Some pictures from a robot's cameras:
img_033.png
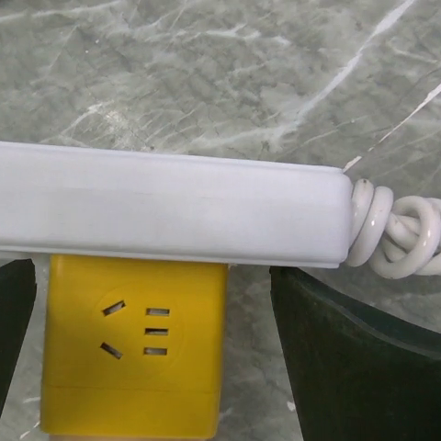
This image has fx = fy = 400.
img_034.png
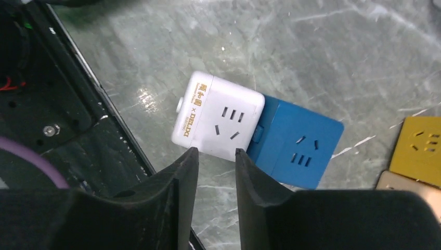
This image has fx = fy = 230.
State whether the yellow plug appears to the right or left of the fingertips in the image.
right
